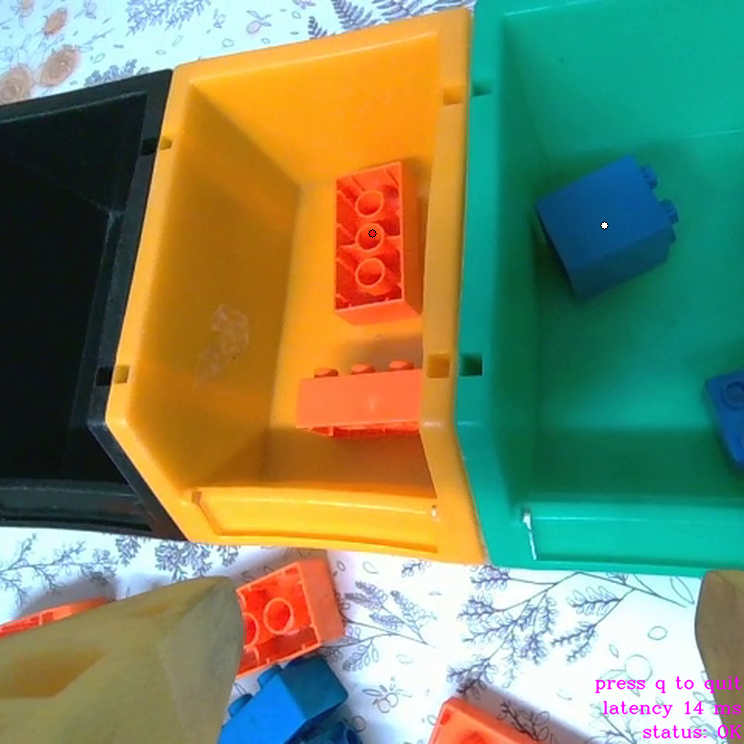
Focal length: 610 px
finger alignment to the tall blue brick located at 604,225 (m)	0.050 right, 0.029 up
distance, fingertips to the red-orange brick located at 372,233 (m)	0.192
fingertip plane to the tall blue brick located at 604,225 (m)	0.143
